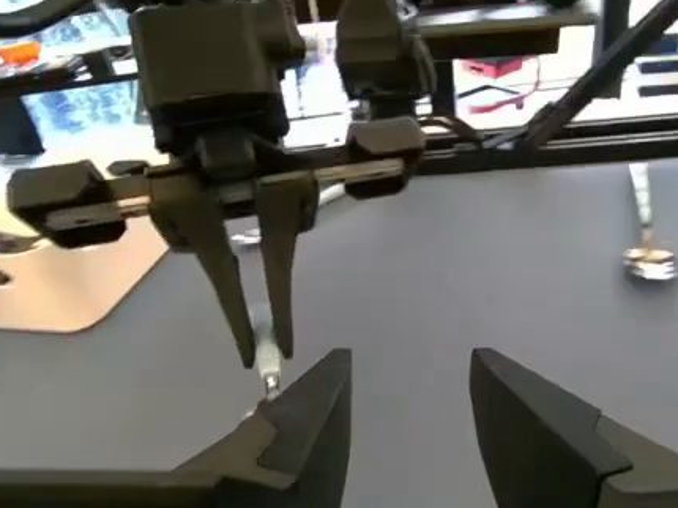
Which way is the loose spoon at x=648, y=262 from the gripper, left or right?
right
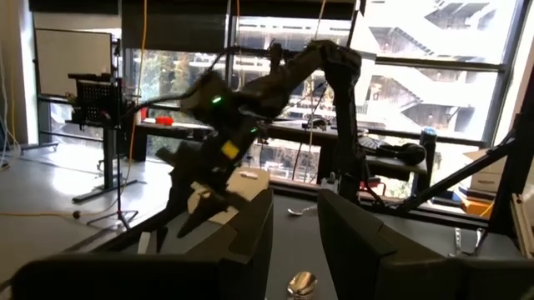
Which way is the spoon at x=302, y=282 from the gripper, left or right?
right
